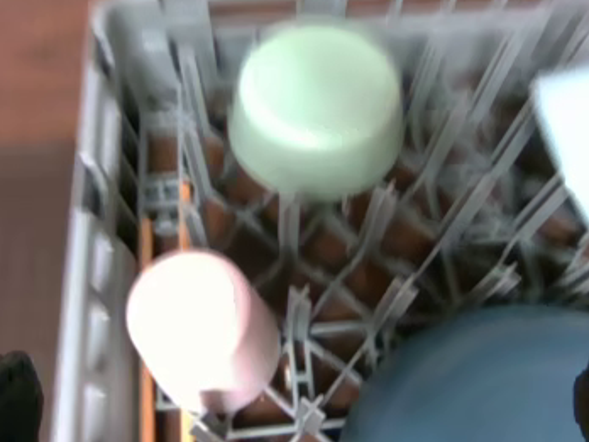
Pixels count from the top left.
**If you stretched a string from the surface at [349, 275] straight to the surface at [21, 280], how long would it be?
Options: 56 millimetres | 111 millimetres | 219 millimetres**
219 millimetres

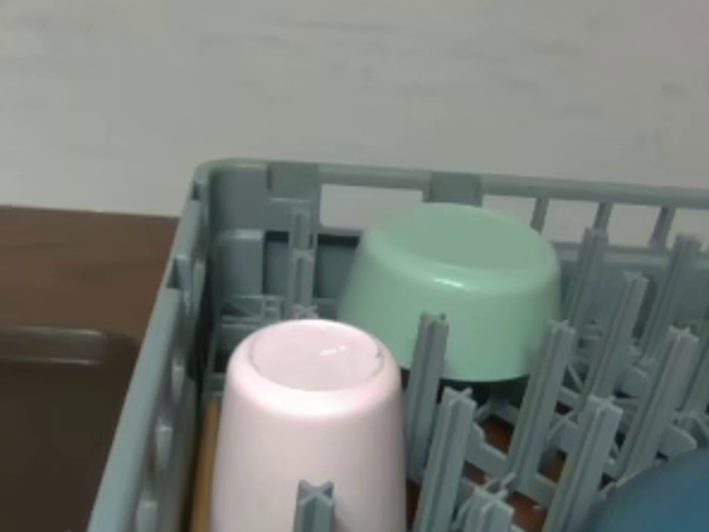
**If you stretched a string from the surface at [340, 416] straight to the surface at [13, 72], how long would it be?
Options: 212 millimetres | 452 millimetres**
452 millimetres

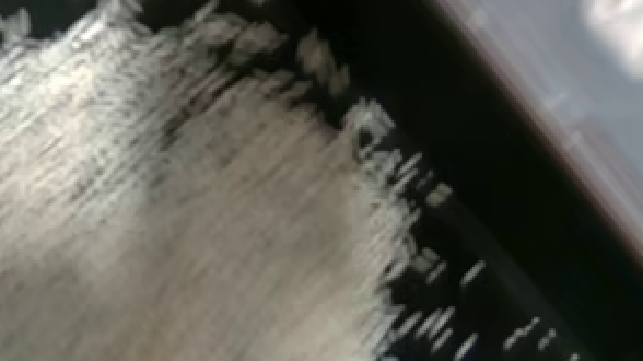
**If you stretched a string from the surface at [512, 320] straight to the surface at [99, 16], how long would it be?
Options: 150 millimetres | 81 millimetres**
150 millimetres

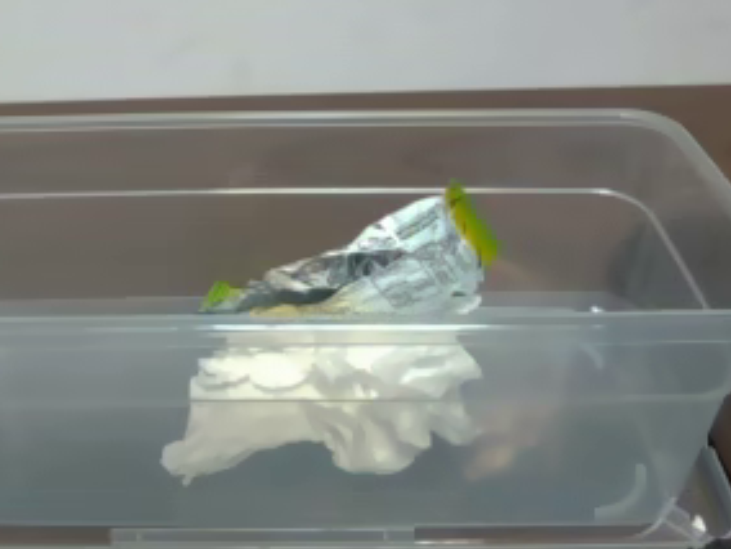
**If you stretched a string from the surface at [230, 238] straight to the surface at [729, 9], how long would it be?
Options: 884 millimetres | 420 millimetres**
420 millimetres

